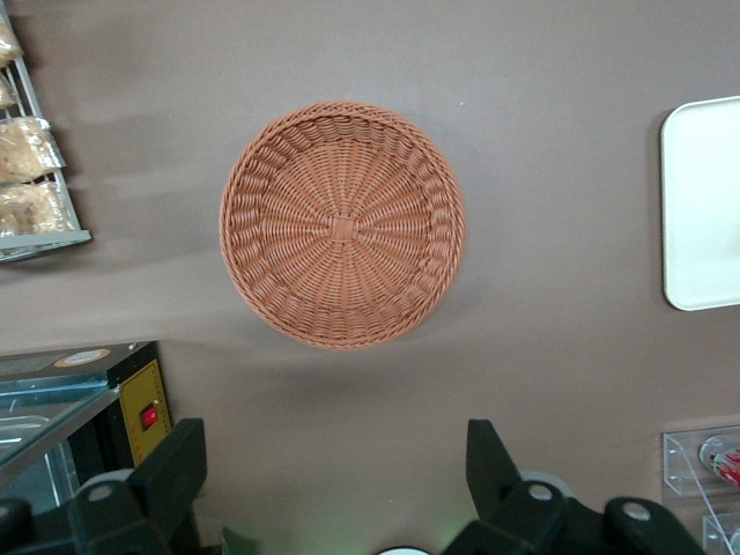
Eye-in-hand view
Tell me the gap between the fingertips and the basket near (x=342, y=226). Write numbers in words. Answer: forty-three centimetres
